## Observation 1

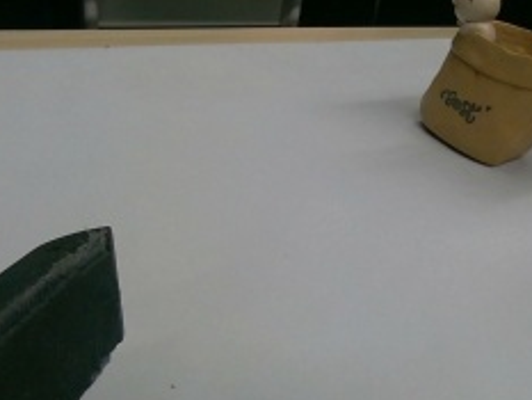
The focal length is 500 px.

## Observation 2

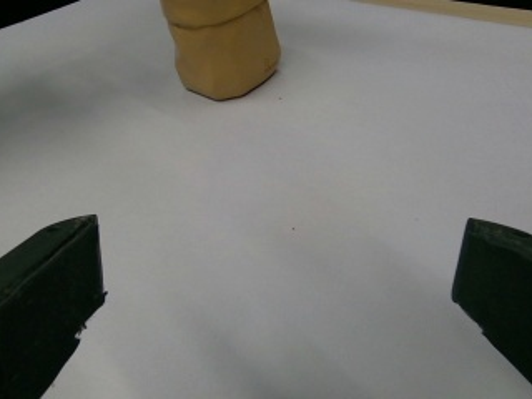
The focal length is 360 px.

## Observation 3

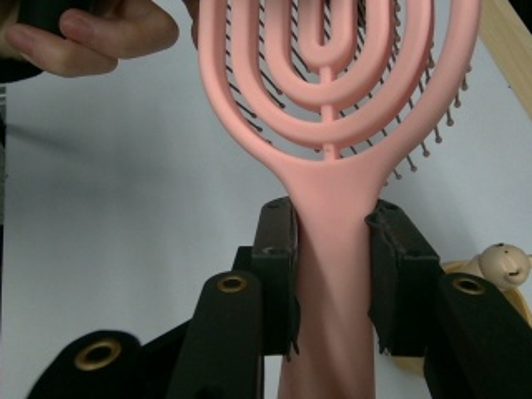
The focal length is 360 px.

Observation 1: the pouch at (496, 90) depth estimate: 30.0 centimetres
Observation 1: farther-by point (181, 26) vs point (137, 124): 142.0 centimetres
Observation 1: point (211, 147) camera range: 29.4 centimetres
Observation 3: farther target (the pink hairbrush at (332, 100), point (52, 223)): point (52, 223)
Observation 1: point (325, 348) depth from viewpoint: 18.4 centimetres
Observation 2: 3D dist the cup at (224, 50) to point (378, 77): 11.7 centimetres
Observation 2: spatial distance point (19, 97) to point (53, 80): 3.6 centimetres
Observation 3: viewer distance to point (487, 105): 35.6 centimetres
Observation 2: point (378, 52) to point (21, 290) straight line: 31.4 centimetres
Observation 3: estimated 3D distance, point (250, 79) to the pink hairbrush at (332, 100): 2.2 centimetres
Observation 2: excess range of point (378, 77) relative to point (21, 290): 22.2 centimetres
